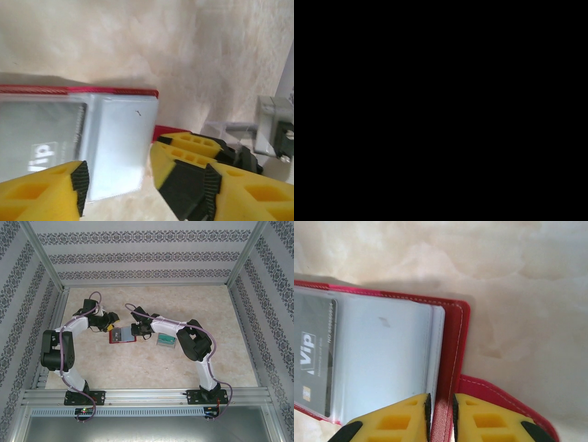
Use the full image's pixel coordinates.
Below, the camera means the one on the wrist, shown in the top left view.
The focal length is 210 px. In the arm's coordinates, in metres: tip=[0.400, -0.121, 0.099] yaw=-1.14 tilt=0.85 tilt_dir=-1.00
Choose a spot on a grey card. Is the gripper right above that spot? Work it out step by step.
Grey card: pixel (33, 131)
Spot straight below the gripper: (65, 121)
Offset right in the picture ≈ -0.021 m
Offset up in the picture ≈ 0.001 m
Picture right, in the arm's axes = (cos(yaw), sin(yaw)) = (cos(-1.14), sin(-1.14)) = (0.418, -0.909)
Picture up, in the arm's axes = (-sin(yaw), cos(yaw)) = (0.909, 0.418)
Move = offset right × picture right + offset up × picture up = -0.021 × (0.418, -0.909) + 0.001 × (0.909, 0.418) = (-0.008, 0.020) m
New position = tip + move = (0.400, -0.121) + (-0.008, 0.020) = (0.392, -0.101) m
Length of the move = √((-0.008)² + 0.020²) = 0.022 m
Lined up (within 0.02 m)? 0.022 ≥ 0.02, so no
